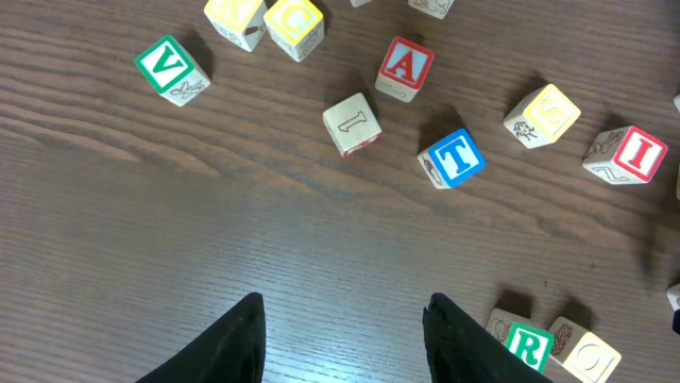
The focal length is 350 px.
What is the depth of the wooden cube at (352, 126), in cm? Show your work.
Physical size: about 3.3 cm
Endpoints: (340, 102), (363, 146)
Apparent size = sqrt((363 - 340)^2 + (146 - 102)^2) = 50 px
Depth = focal length * physical size / apparent size = 350 * 3.3 / 50 = 23.1 cm
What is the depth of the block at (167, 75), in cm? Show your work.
Physical size: about 3.1 cm
Endpoints: (153, 87), (190, 57)
Apparent size = sqrt((190 - 153)^2 + (87 - 57)^2) = 48 px
Depth = focal length * physical size / apparent size = 350 * 3.1 / 48 = 22.6 cm
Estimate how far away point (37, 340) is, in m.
0.250
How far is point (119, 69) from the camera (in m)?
0.254
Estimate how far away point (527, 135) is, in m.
0.246
